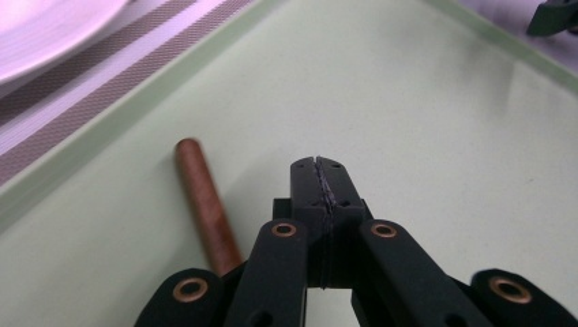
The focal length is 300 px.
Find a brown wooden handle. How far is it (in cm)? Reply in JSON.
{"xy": [221, 250], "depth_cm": 11.2}
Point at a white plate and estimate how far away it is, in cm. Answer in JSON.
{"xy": [45, 25], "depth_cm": 12.1}
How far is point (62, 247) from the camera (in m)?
0.11
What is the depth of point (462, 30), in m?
0.25
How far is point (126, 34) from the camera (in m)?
0.16
